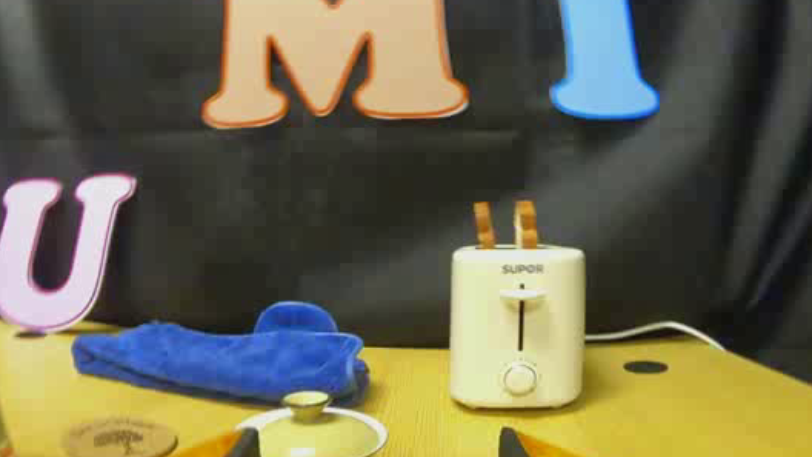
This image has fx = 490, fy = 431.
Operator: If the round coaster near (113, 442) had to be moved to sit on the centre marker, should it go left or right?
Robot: right
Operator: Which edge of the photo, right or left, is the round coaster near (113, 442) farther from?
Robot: right
